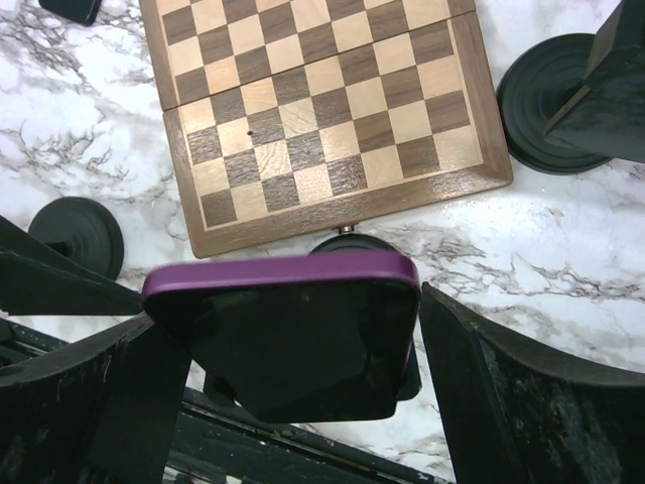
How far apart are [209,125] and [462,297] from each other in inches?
10.94

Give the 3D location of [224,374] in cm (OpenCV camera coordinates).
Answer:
(-3.8, 4.8, 14.7)

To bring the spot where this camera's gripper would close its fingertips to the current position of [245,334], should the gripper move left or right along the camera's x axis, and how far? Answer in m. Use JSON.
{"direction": "left", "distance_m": 0.018}

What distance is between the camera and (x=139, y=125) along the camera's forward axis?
0.41 metres

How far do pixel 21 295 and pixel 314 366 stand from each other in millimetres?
157

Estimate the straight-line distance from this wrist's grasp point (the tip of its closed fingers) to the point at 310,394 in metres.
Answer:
0.04

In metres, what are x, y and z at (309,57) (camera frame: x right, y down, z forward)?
(-0.013, -0.163, 0.344)

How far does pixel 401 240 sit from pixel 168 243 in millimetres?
234

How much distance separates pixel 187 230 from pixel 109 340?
29.1 centimetres

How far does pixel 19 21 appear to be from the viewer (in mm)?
432

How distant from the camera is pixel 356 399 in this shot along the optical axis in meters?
0.17

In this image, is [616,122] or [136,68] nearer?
[616,122]

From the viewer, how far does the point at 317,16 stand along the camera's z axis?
0.34m

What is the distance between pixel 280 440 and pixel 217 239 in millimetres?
209

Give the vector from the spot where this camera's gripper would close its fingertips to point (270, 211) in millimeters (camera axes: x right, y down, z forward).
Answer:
(-43, -49, 207)

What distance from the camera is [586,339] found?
0.33 m

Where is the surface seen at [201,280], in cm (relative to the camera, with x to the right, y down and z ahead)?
(-3.2, 0.9, 10.2)

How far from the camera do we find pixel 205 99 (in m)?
0.36

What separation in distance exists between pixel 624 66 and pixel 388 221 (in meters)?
0.23

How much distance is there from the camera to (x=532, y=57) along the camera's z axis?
319 mm

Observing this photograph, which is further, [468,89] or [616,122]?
[468,89]

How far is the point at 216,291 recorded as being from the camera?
0.337 feet

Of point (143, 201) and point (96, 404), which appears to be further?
point (143, 201)

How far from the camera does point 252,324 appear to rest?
0.12 metres

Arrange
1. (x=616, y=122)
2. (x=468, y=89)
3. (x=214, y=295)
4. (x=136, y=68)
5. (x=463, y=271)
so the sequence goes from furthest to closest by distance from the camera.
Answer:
(x=136, y=68)
(x=463, y=271)
(x=468, y=89)
(x=616, y=122)
(x=214, y=295)

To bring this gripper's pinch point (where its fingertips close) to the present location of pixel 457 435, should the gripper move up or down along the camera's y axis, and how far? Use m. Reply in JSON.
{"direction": "down", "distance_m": 0.032}

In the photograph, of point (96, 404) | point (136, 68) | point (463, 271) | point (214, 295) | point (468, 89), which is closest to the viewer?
point (96, 404)
